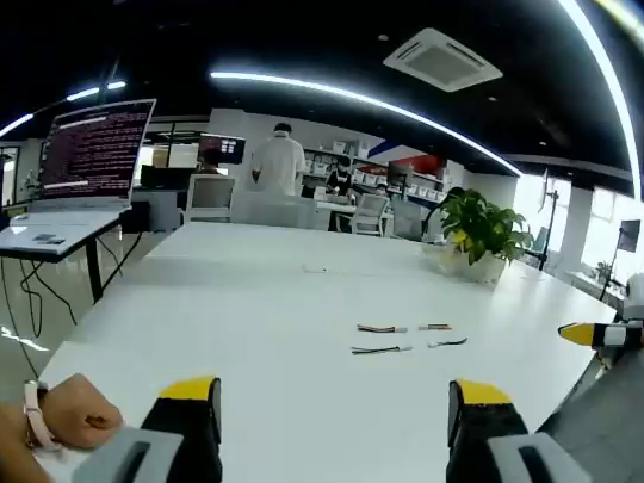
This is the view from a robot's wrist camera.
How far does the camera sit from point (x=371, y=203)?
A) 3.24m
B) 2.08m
A)
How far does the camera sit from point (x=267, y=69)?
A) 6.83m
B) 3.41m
B)
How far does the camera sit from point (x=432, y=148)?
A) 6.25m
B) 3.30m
A)
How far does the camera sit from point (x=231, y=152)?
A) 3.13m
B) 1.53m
A)
